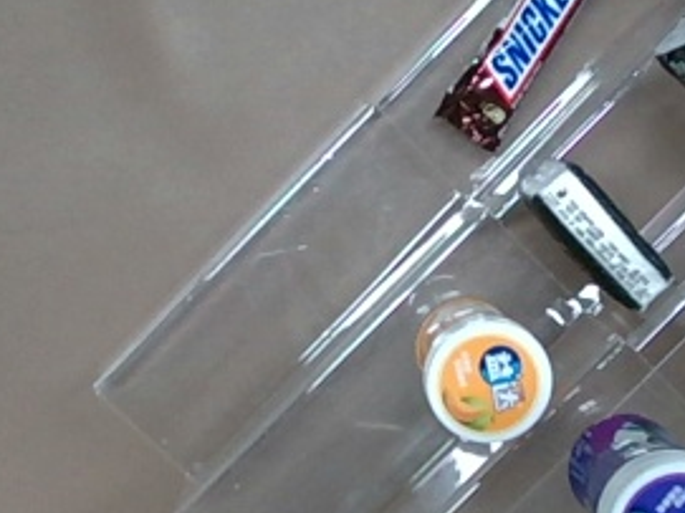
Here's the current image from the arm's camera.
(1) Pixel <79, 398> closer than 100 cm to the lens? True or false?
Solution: true
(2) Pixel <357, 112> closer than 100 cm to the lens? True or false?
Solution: true
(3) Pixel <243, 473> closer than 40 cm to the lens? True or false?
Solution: false
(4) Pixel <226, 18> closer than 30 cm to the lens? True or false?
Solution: false
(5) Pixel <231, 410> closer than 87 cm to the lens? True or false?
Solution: true
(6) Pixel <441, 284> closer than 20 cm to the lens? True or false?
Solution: false
